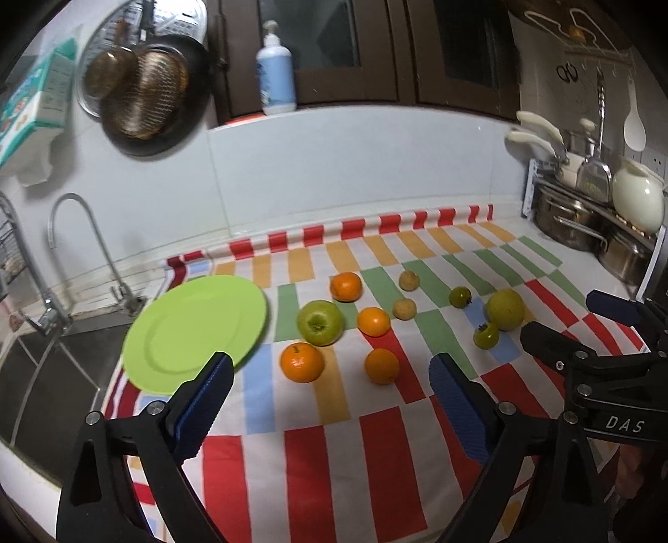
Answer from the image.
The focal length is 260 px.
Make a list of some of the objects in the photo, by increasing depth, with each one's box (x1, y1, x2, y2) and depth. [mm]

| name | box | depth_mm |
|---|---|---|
| orange fruit | [364, 348, 400, 385] | 221 |
| orange fruit | [280, 342, 325, 383] | 227 |
| green cherry tomato | [473, 323, 499, 350] | 235 |
| green apple | [486, 289, 525, 331] | 241 |
| green apple | [297, 300, 345, 346] | 260 |
| orange fruit | [357, 307, 390, 337] | 269 |
| green plate | [122, 275, 267, 395] | 287 |
| small brown longan | [392, 298, 417, 320] | 290 |
| green cherry tomato | [448, 287, 472, 309] | 293 |
| orange fruit | [330, 272, 362, 302] | 318 |
| small brown longan | [399, 270, 420, 292] | 331 |
| stainless steel faucet | [48, 193, 145, 316] | 359 |

